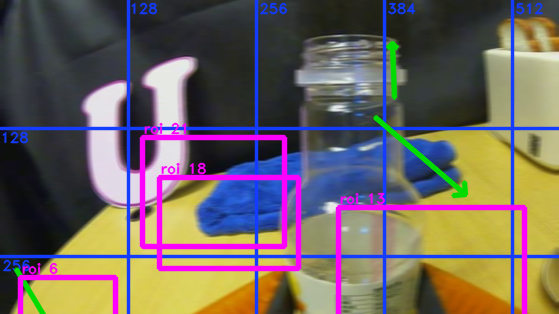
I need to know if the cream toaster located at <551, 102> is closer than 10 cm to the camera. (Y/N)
N.
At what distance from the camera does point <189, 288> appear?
25.5 cm.
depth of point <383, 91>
8.9 cm.
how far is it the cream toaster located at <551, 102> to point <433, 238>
21.8 cm.
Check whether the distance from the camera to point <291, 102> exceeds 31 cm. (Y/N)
Y.
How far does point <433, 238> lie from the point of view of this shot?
22.6 cm.
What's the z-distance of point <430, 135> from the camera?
45.8 cm.
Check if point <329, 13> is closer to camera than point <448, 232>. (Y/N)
N.
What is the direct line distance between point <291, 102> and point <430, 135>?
25.0 cm.
